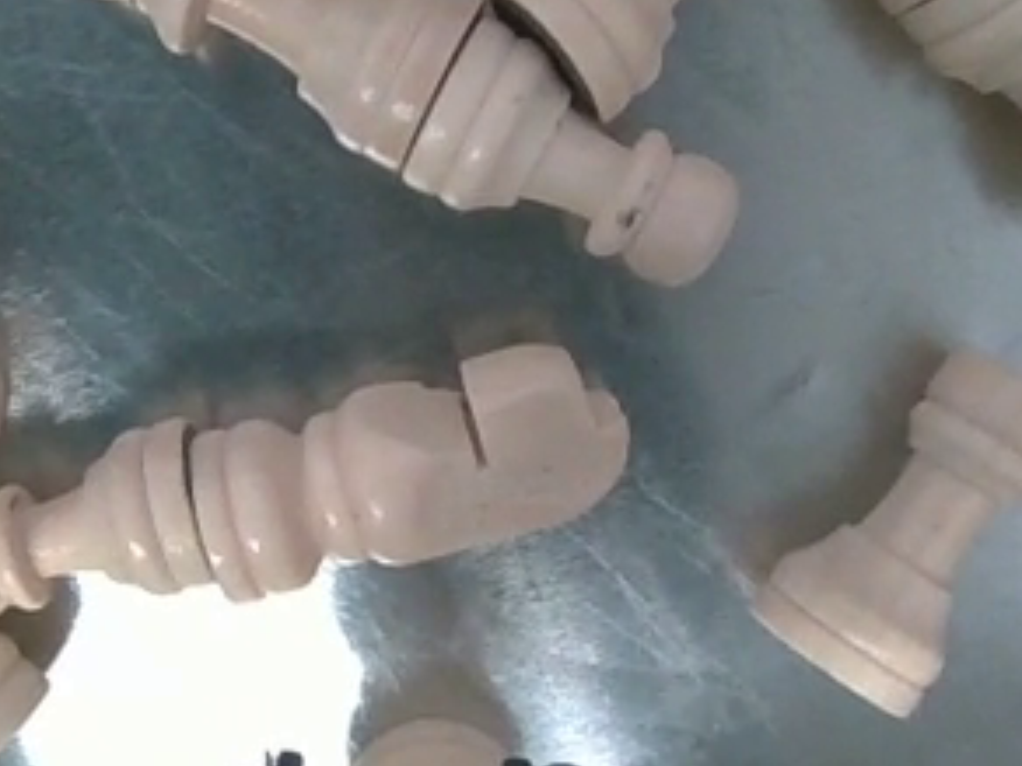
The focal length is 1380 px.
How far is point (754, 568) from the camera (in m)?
0.134
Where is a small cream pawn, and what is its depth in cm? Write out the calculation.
Location: (855, 603)
Opposite edges: (823, 671), (1021, 374)
Size in pixels = √((1021 − 823)² + (671 − 374)²) = 357 px
Real size ≈ 3.1 cm
Distance from the camera = focal length × real size ÷ size in pixels = 1380 × 3.1 ÷ 357 = 12.0 cm
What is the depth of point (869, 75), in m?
0.126
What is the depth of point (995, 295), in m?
0.129
